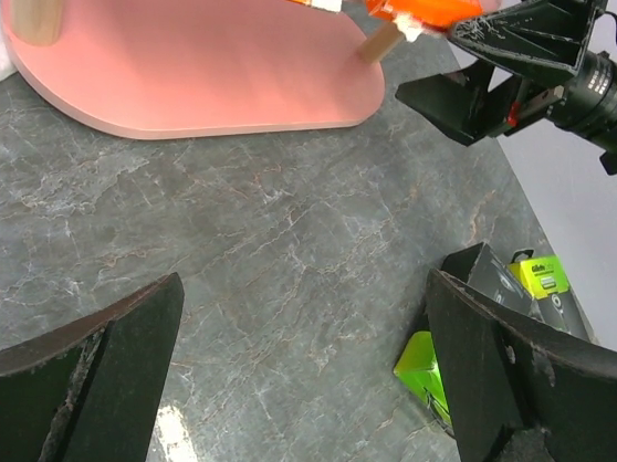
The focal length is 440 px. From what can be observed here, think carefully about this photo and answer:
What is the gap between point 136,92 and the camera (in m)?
0.342

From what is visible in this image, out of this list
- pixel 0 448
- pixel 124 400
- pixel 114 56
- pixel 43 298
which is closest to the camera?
pixel 0 448

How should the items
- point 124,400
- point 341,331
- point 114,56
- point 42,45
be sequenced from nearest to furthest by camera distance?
point 124,400 → point 42,45 → point 114,56 → point 341,331

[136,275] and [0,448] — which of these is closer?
[0,448]

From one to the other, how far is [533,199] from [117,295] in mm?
655

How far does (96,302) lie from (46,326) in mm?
33

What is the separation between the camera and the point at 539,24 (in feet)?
0.929

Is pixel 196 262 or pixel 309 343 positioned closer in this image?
pixel 196 262

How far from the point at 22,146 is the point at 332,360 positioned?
0.982ft

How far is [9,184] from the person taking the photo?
0.969 ft

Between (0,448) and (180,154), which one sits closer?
(0,448)

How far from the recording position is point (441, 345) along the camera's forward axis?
13.0 centimetres

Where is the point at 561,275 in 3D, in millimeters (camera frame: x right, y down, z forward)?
(331, 59, 563)

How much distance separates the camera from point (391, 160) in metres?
0.537

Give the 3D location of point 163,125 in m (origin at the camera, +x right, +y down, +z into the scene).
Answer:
(-0.117, -0.085, 0.346)

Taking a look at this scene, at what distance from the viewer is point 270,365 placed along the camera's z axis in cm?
35.5

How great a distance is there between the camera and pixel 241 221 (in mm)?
387

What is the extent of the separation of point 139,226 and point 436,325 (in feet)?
0.869

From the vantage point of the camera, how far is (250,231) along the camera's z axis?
1.277ft

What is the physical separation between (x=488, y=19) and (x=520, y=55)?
0.104 ft

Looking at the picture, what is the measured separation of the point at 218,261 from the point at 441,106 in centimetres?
23.0

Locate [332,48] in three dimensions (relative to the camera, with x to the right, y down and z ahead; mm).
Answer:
(28, -213, 502)

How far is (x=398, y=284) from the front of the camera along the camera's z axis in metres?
0.469
